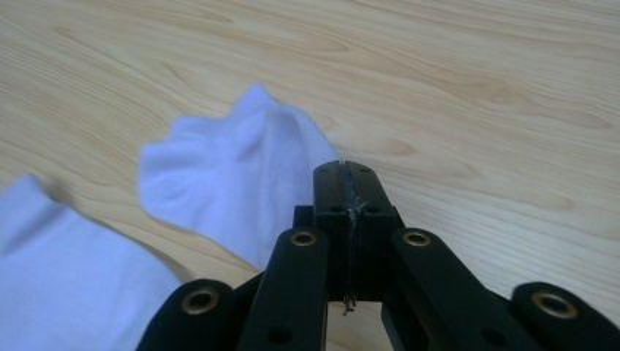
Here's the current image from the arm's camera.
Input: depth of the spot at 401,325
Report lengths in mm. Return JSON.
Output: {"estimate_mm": 68}
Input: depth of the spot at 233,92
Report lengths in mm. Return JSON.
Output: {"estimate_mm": 217}
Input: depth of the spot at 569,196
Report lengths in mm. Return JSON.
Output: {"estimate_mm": 165}
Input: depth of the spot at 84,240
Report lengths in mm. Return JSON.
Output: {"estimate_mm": 174}
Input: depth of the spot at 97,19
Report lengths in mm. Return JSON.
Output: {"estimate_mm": 267}
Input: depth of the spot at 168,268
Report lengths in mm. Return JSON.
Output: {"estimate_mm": 167}
